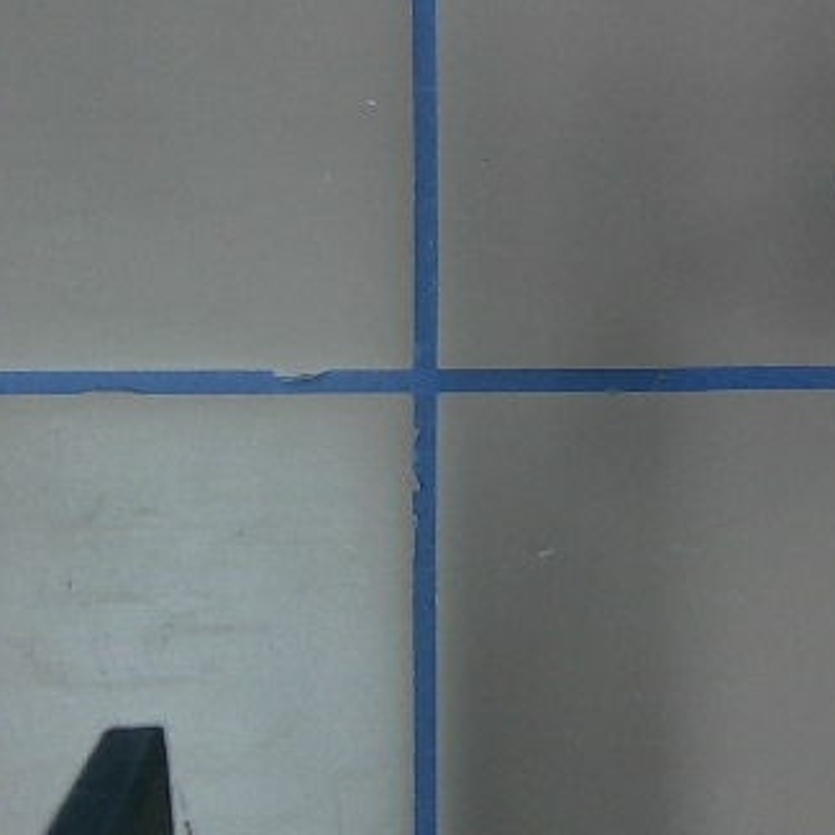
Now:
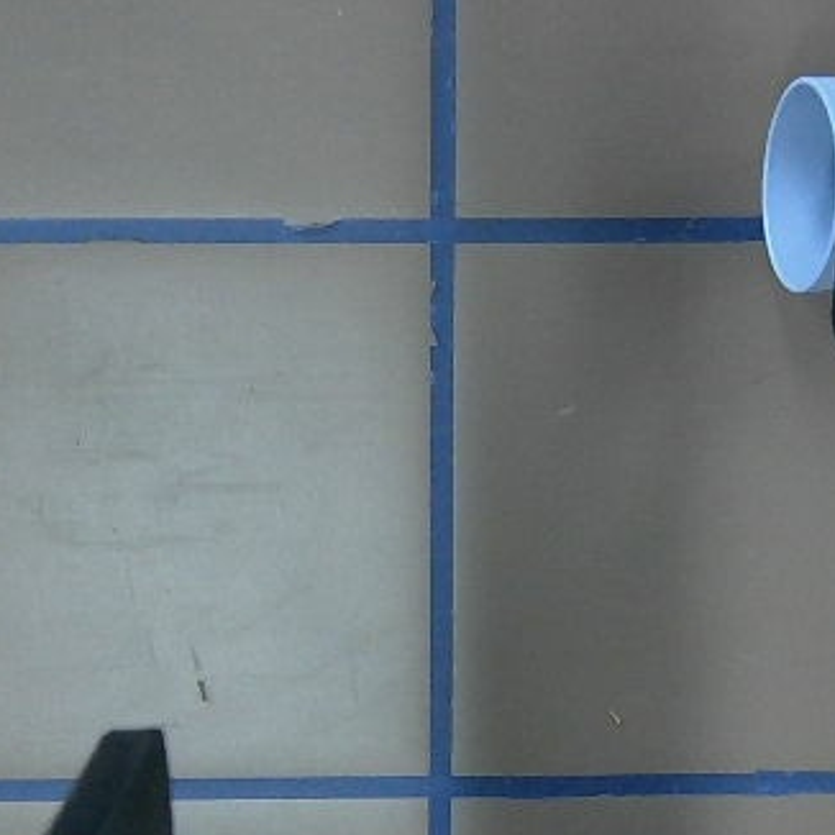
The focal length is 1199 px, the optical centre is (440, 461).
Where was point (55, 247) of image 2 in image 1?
[52, 397]
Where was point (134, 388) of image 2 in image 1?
[126, 532]
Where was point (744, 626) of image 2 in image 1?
[722, 763]
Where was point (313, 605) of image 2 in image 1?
[299, 745]
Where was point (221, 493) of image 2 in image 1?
[210, 634]
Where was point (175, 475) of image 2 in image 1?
[165, 617]
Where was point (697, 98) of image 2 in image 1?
[666, 257]
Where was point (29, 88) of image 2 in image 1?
[32, 248]
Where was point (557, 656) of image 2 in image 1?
[539, 795]
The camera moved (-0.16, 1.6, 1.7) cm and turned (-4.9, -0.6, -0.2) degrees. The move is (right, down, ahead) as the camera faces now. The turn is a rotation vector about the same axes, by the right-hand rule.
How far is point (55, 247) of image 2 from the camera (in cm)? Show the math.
In image 1: (52, 397)
Lens distortion: small
Corrected for the turn = (52, 397) rotated by (4.9, 0.6, 0.2) degrees = (63, 292)
Disparity in y = 292 - 247 = 45 px
Pixels from centre = 292 - 461 = -169 px
Depth = (focal length * move down - pixels from centre * move ahead) / disparity = (1199 * 1.6 - (-169) * 1.7) / 45 = (1918.4 - (-287.3)) / 45 = 2205.7 / 45 = 49.0 cm
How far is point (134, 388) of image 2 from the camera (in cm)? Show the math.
In image 1: (126, 532)
Lens distortion: small
Corrected for the turn = (126, 532) rotated by (4.9, 0.6, 0.2) degrees = (140, 428)
Disparity in y = 428 - 388 = 40 px
Pixels from centre = 428 - 461 = -33 px
Depth = (focal length * move down - pixels from centre * move ahead) / disparity = (1199 * 1.6 - (-33) * 1.7) / 40 = (1918.4 - (-56.1)) / 40 = 1974.5 / 40 = 49.4 cm
